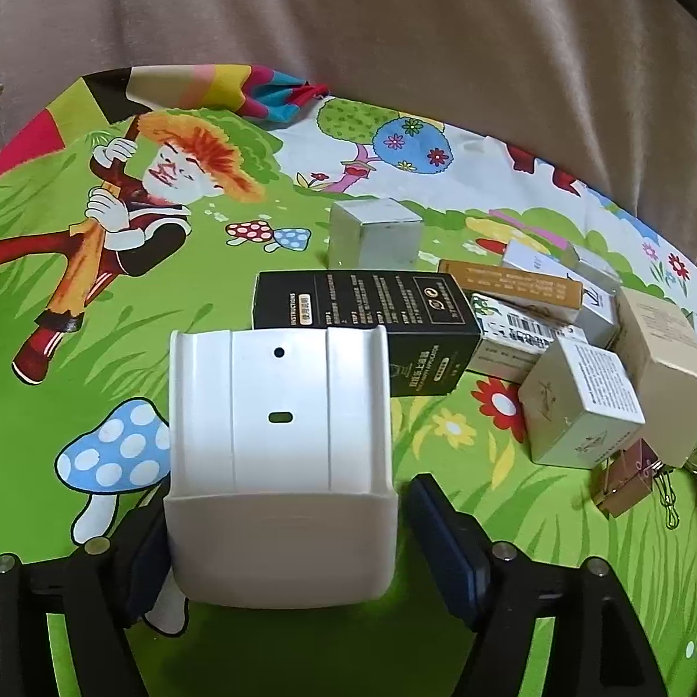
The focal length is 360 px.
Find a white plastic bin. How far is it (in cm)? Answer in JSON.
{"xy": [279, 444], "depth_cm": 8.9}
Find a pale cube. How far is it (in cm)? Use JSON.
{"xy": [373, 236], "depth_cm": 16.3}
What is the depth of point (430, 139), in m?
0.34
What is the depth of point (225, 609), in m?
0.09
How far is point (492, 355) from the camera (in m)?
0.15
